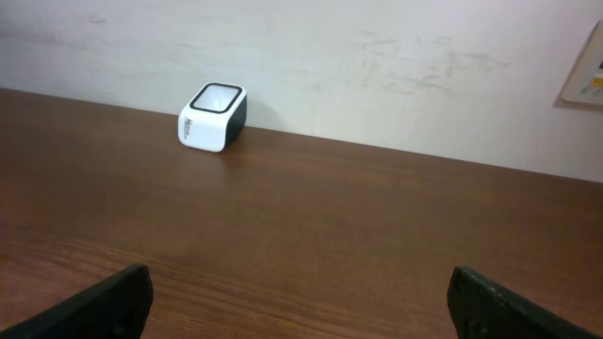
Q1. Depth-wise, the spot at x=507, y=86 or the spot at x=126, y=119: which comes first? Answer in JSON.
A1. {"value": "spot at x=507, y=86"}

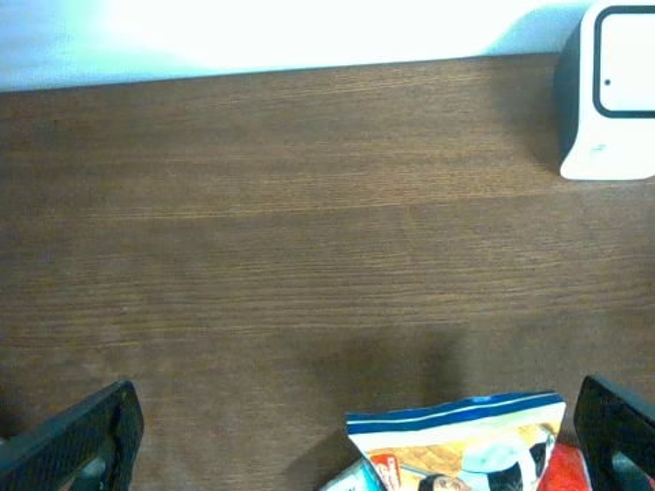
Q2. Depth-wise, the spot at x=515, y=373 or the spot at x=208, y=38: which comes first? Answer in JSON.
A2. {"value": "spot at x=515, y=373"}

